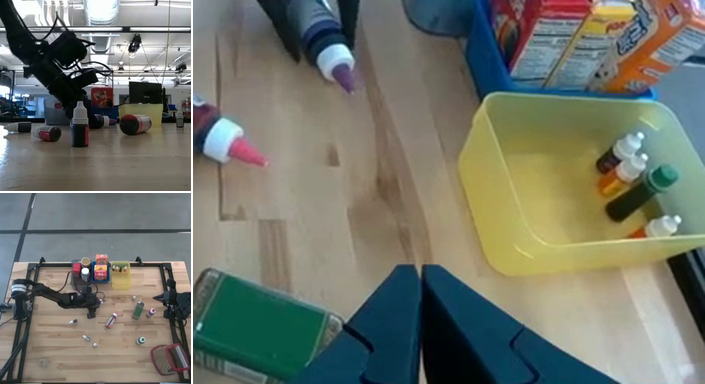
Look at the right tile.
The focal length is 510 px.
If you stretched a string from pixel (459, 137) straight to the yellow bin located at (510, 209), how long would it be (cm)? 11.3 centimeters
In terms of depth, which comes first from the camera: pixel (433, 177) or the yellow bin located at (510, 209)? the yellow bin located at (510, 209)
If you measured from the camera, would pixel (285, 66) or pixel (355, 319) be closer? pixel (355, 319)
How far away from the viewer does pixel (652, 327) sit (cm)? 40.7 centimeters
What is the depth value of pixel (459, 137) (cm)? 43.2 centimeters
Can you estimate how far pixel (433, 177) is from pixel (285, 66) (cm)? 15.1 centimeters
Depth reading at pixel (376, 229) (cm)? 35.4 centimeters
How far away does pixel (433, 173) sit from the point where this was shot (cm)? 40.1 centimeters
